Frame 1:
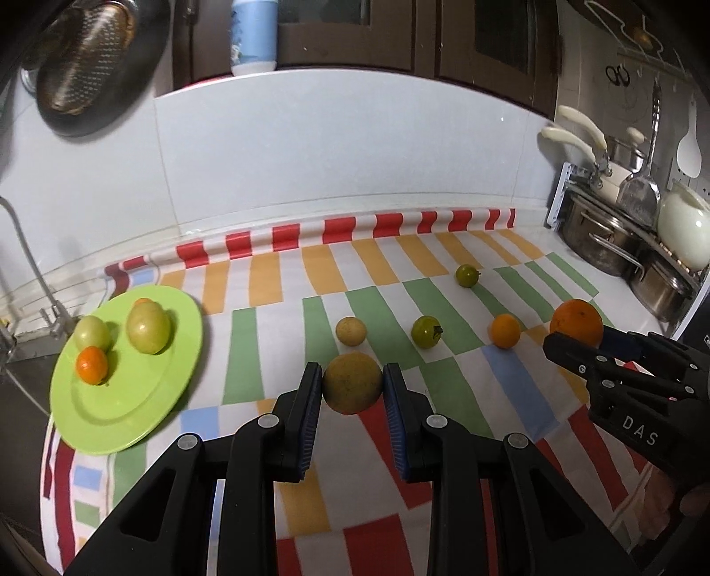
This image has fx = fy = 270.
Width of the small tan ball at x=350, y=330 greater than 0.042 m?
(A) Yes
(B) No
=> (B)
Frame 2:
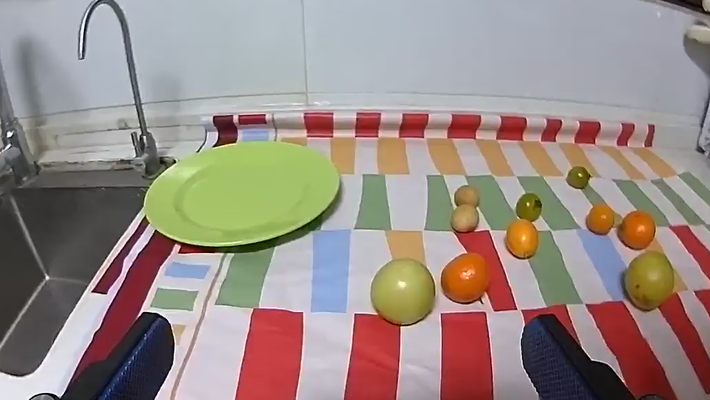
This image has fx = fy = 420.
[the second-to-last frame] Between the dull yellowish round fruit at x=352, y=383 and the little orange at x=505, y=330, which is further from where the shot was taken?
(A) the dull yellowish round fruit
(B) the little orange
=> (B)
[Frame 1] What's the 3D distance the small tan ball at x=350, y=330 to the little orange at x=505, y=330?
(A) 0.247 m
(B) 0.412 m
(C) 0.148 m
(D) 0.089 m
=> (C)
